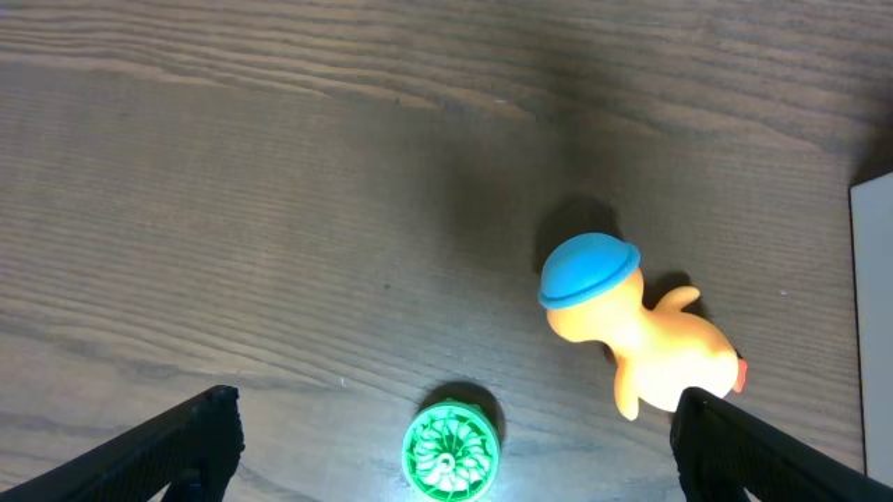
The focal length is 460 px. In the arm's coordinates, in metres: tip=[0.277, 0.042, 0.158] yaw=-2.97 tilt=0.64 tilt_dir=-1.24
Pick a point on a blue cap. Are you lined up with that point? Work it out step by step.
Blue cap: pixel (593, 262)
Spot straight below the gripper: (482, 360)
Error right in the image ≈ 0.054 m
Error up in the image ≈ 0.049 m
Image right, in the arm's axes = (cos(yaw), sin(yaw)) = (cos(-2.97), sin(-2.97)) = (-0.985, -0.171)
Image up, in the arm's axes = (-sin(yaw), cos(yaw)) = (0.171, -0.985)
Move = error right · image right + error up · image up = 0.054 · (-0.985, -0.171) + 0.049 · (0.171, -0.985) = (-0.045, -0.057) m
New position = tip + move = (0.277, 0.042) + (-0.045, -0.057) = (0.232, -0.015) m
Length of the move = √((-0.045)² + (-0.057)²) = 0.073 m
Lined up (within 0.02 m)? 0.073 ≥ 0.02, so no
